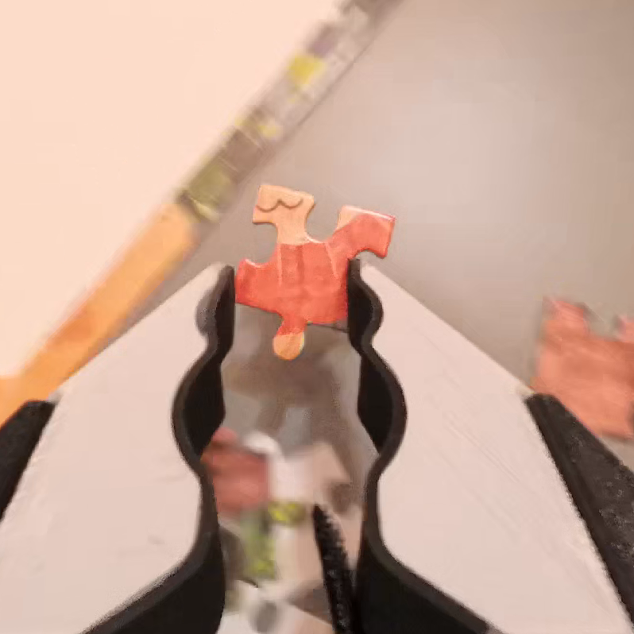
Camera distance of the point at (338, 346), in centimetres? 18.5 centimetres
Estimate the camera's range to the point at (33, 85). Measure in centimetres. 20.3 centimetres
If I'm looking through this camera, how far away is the point at (185, 10), in centimetres? 20.9 centimetres
distance camera the point at (40, 275)
Measure in centimetres. 19.0 centimetres
Does the point at (396, 303) fall at a range of less than 6 centimetres from the camera? Yes or no? No
